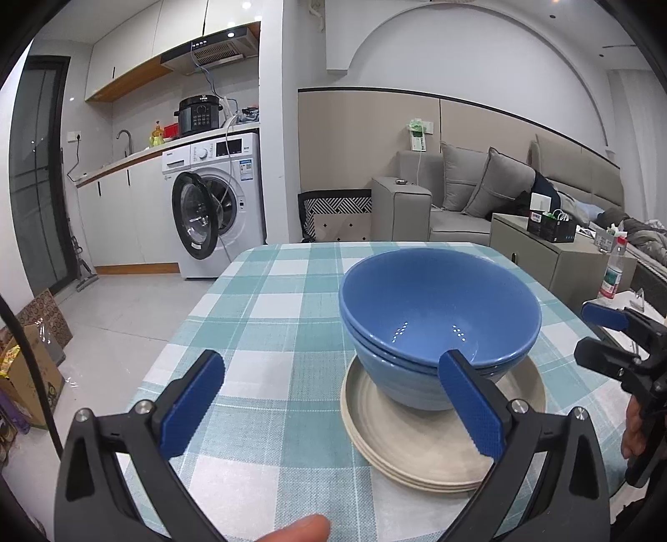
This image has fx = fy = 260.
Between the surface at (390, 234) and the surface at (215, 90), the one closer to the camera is the surface at (390, 234).
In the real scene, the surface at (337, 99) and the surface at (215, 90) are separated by 3.1 feet, point to point.
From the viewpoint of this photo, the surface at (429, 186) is 5.2 feet away.
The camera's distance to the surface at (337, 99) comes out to 4.9 feet.
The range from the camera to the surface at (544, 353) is 0.8 feet.
